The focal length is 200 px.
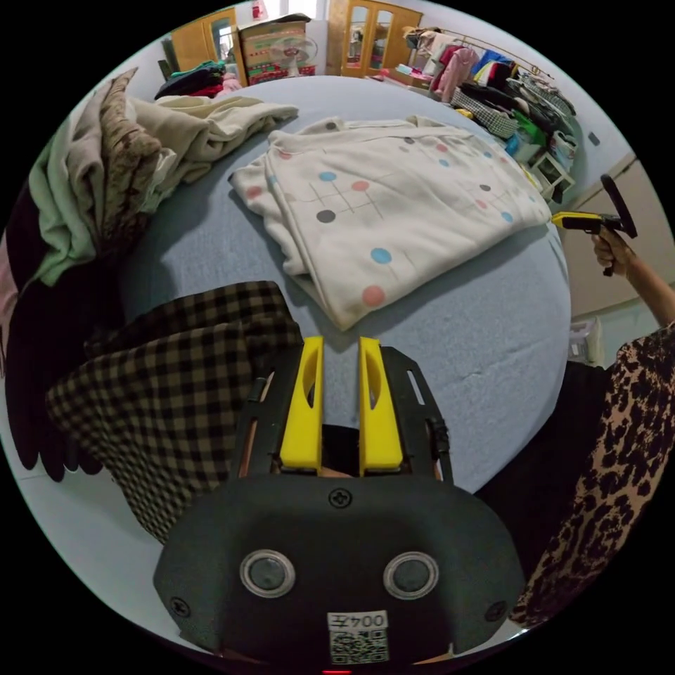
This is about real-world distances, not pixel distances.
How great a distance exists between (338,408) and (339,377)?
31mm

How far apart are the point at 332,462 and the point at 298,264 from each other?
7.51 inches

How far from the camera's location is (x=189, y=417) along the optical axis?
0.349 feet

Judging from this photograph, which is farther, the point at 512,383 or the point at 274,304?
the point at 512,383

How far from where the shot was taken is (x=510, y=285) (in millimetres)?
222

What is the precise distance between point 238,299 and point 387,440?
149mm

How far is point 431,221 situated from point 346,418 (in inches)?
9.44

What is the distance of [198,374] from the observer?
115 mm

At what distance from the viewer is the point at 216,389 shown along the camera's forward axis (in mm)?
117

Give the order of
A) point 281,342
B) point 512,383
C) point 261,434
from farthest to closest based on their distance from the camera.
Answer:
1. point 512,383
2. point 281,342
3. point 261,434

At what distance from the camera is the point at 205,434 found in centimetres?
10.7

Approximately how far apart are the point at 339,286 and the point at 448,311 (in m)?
0.133

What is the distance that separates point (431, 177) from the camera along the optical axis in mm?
195

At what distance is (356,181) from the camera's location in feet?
0.652

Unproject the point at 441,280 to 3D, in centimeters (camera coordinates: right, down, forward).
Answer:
(12.2, -7.6, 21.3)

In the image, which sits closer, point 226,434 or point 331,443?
point 226,434

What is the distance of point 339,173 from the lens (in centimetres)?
20.0

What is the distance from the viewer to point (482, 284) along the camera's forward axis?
0.713ft

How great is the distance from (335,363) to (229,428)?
4.45 inches

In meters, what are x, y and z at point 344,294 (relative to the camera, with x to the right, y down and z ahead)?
(0.005, -0.044, 0.172)

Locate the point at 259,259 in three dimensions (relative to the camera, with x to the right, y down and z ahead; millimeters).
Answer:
(-92, -98, 205)

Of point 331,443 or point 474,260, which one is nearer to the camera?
point 331,443

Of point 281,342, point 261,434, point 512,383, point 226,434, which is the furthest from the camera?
point 512,383
